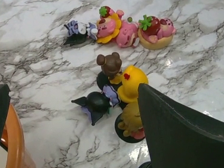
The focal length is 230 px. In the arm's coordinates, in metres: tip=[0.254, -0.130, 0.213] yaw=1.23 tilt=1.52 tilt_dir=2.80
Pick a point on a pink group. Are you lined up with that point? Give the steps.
Pink group: pixel (127, 30)
Going straight down, the gripper lands at: (86, 165)
Error right in the picture ≈ 0.076 m
Error up in the picture ≈ 0.200 m
Picture right, in the arm's axes = (cos(yaw), sin(yaw)) = (cos(1.23), sin(1.23)) = (0.334, 0.942)
Picture up, in the arm's axes = (-sin(yaw), cos(yaw)) = (-0.942, 0.334)
Move = error right * picture right + error up * picture up = 0.076 * (0.334, 0.942) + 0.200 * (-0.942, 0.334) = (-0.163, 0.138) m
New position = tip + move = (0.254, -0.130) + (-0.163, 0.138) = (0.091, 0.008) m
Distance to move = sqrt((-0.163)^2 + 0.138^2) = 0.214 m
Lined up (within 0.02 m)? 0.214 >= 0.02, so no
